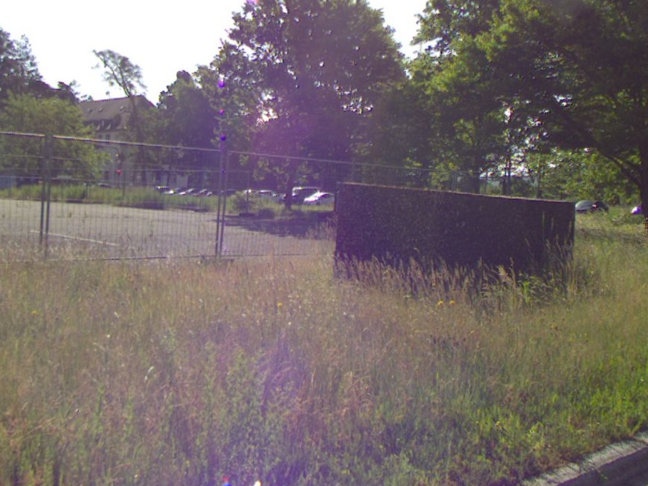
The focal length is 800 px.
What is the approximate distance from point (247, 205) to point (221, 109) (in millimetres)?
7242

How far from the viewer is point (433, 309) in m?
6.39

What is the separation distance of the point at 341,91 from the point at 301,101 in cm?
256

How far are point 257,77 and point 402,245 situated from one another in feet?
105

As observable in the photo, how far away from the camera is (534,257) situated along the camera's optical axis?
8.79 metres

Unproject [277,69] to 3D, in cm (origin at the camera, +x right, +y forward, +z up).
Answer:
(-208, 3526, 748)

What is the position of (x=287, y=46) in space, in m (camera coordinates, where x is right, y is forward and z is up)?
(-1.71, 36.75, 8.78)

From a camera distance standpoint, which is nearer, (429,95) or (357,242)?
(357,242)

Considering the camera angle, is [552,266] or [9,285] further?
[552,266]

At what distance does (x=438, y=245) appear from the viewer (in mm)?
8435

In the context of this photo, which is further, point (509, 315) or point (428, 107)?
point (428, 107)

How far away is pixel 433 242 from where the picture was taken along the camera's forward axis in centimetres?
845

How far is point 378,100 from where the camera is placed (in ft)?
97.9

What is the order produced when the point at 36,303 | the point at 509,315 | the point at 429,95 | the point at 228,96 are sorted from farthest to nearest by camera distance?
the point at 228,96 > the point at 429,95 > the point at 509,315 > the point at 36,303

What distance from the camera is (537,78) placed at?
1014 inches

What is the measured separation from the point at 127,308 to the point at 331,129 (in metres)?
28.1

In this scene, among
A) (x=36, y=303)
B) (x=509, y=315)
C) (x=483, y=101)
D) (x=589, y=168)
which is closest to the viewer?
(x=36, y=303)

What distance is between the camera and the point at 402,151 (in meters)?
31.1

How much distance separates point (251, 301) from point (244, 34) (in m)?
32.3

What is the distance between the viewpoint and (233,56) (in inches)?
1486

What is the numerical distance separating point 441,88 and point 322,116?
7223 mm

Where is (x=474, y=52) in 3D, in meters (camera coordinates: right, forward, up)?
(4.70, 25.75, 5.82)

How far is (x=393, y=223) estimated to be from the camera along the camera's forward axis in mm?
8743
